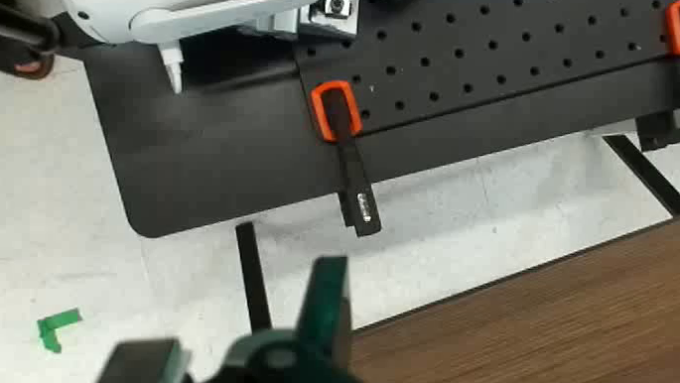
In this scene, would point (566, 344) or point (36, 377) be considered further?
point (36, 377)

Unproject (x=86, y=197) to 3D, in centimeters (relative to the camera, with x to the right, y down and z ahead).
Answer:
(-42.5, 1.2, 129.9)

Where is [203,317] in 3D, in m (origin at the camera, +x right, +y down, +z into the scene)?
(-0.238, 0.222, 1.317)

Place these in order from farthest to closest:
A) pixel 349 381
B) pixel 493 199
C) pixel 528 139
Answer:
pixel 493 199
pixel 528 139
pixel 349 381

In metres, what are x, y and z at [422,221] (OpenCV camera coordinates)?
(0.146, 0.053, 1.271)

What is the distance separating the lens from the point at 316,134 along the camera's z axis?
1.936 feet

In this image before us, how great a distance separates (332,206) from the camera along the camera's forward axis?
128.5 cm

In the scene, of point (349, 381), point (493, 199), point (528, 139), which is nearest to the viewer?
point (349, 381)

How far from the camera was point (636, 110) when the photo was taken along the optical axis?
23.33 inches

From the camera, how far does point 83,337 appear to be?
4.326ft

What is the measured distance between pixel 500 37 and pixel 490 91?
0.04 m

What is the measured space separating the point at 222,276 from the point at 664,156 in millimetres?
834

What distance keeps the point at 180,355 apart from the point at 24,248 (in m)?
1.29

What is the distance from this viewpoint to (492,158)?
1.26 m

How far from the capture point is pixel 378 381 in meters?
0.60

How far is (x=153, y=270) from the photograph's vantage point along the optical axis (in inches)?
51.59

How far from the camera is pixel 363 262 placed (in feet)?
4.20

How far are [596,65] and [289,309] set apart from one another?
0.83 meters

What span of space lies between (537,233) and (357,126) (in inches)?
30.81

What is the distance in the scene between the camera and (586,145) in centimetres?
126.5

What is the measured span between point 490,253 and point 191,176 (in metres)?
0.79

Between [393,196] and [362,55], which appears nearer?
[362,55]

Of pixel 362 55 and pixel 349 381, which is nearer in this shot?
pixel 349 381
